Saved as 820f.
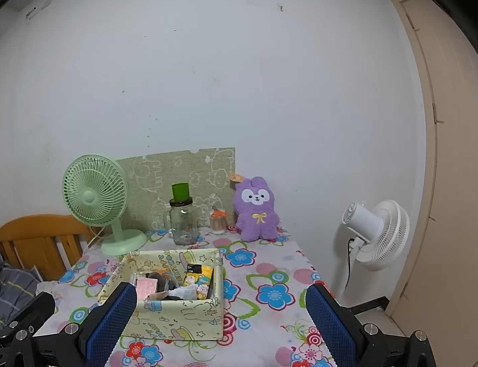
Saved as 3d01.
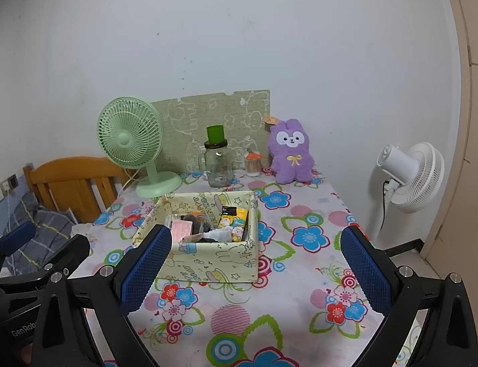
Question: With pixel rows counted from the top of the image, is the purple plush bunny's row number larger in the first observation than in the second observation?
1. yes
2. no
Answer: 1. yes

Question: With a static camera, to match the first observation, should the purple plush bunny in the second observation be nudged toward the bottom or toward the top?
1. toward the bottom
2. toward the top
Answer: 1. toward the bottom

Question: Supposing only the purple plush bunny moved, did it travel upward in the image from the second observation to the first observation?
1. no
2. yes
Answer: 1. no

